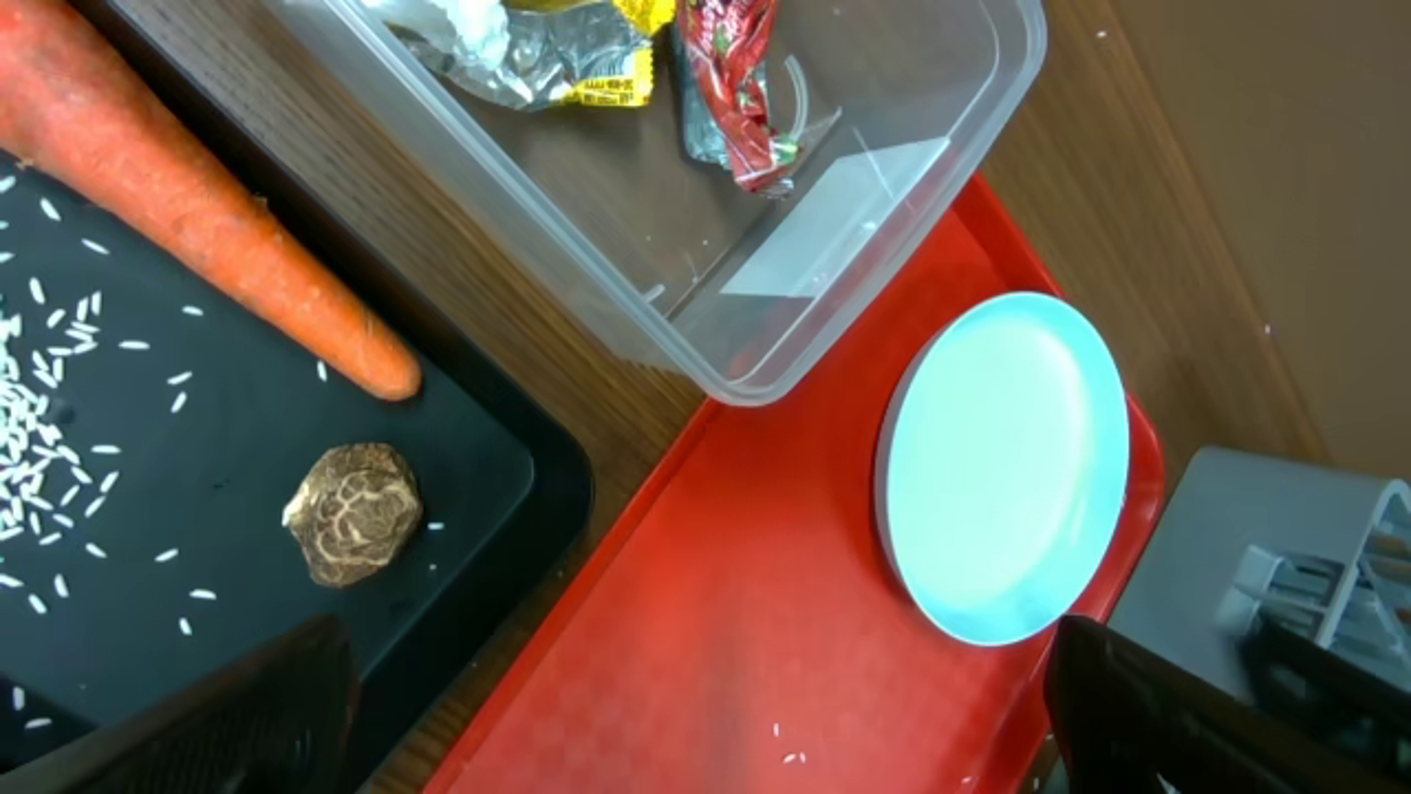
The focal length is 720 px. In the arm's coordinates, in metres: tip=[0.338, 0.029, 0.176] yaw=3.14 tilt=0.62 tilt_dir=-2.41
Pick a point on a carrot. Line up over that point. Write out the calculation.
Carrot: at (91, 129)
Spot straight below the gripper: (464, 464)
Offset right in the picture ≈ -0.095 m
Offset up in the picture ≈ 0.096 m
Picture right, in the arm's axes = (cos(yaw), sin(yaw)) = (cos(3.14), sin(3.14)) = (-1.000, 0.002)
Picture up, in the arm's axes = (-sin(yaw), cos(yaw)) = (-0.002, -1.000)
Move = offset right × picture right + offset up × picture up = -0.095 × (-1.000, 0.002) + 0.096 × (-0.002, -1.000) = (0.095, -0.096) m
Goal = tip + move = (0.338, 0.029) + (0.095, -0.096) = (0.433, -0.067) m
Length of the move = √(0.095² + (-0.096)²) = 0.135 m
Lined up already (within 0.02 m)? 0.135 ≥ 0.02, so no
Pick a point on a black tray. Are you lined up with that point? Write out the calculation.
Black tray: at (212, 462)
Spot straight below the gripper: (464, 464)
Offset right in the picture ≈ -0.077 m
Offset up in the picture ≈ 0.006 m
Picture right, in the arm's axes = (cos(yaw), sin(yaw)) = (cos(3.14), sin(3.14)) = (-1.000, 0.002)
Picture up, in the arm's axes = (-sin(yaw), cos(yaw)) = (-0.002, -1.000)
Move = offset right × picture right + offset up × picture up = -0.077 × (-1.000, 0.002) + 0.006 × (-0.002, -1.000) = (0.077, -0.006) m
Goal = tip + move = (0.338, 0.029) + (0.077, -0.006) = (0.415, 0.023) m
Length of the move = √(0.077² + (-0.006)²) = 0.077 m
Lined up (within 0.02 m)? 0.077 ≥ 0.02, so no
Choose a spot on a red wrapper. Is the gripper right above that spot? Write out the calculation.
Red wrapper: at (737, 36)
Spot straight below the gripper: (464, 464)
Offset right in the picture ≈ 0.103 m
Offset up in the picture ≈ 0.168 m
Picture right, in the arm's axes = (cos(yaw), sin(yaw)) = (cos(3.14), sin(3.14)) = (-1.000, 0.002)
Picture up, in the arm's axes = (-sin(yaw), cos(yaw)) = (-0.002, -1.000)
Move = offset right × picture right + offset up × picture up = 0.103 × (-1.000, 0.002) + 0.168 × (-0.002, -1.000) = (-0.103, -0.168) m
Goal = tip + move = (0.338, 0.029) + (-0.103, -0.168) = (0.235, -0.139) m
Length of the move = √((-0.103)² + (-0.168)²) = 0.197 m
Lined up (within 0.02 m)? 0.197 ≥ 0.02, so no
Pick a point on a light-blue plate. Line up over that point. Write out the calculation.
Light-blue plate: at (1002, 451)
Spot straight below the gripper: (464, 464)
Offset right in the picture ≈ 0.283 m
Offset up in the picture ≈ -0.010 m
Picture right, in the arm's axes = (cos(yaw), sin(yaw)) = (cos(3.14), sin(3.14)) = (-1.000, 0.002)
Picture up, in the arm's axes = (-sin(yaw), cos(yaw)) = (-0.002, -1.000)
Move = offset right × picture right + offset up × picture up = 0.283 × (-1.000, 0.002) + (-0.010) × (-0.002, -1.000) = (-0.283, 0.011) m
Goal = tip + move = (0.338, 0.029) + (-0.283, 0.011) = (0.055, 0.040) m
Length of the move = √((-0.283)² + 0.011²) = 0.283 m
Lined up already (within 0.02 m)? 0.283 ≥ 0.02, so no
